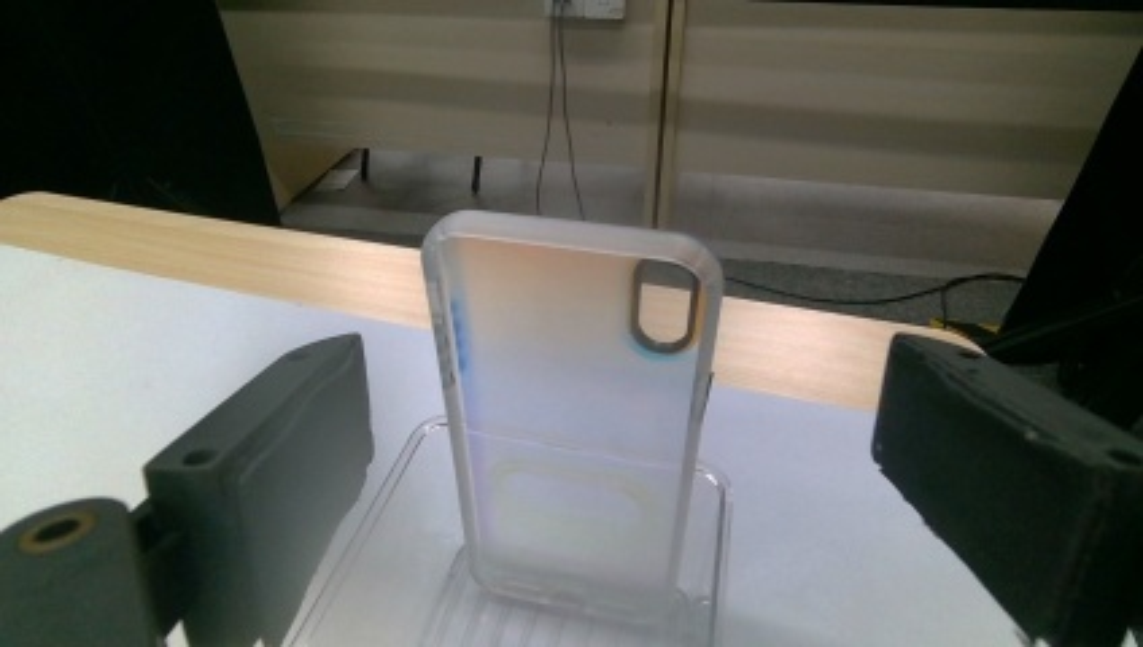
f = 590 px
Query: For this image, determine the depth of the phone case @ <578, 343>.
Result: about 15.5 centimeters
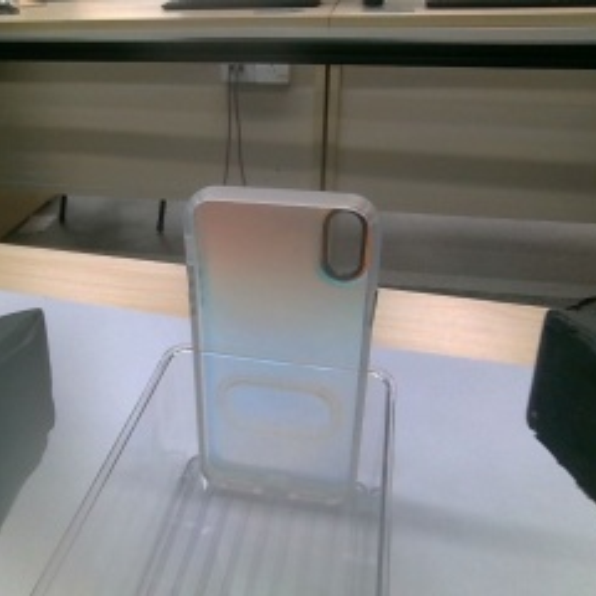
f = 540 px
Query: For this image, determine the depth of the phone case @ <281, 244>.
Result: about 20.5 centimeters
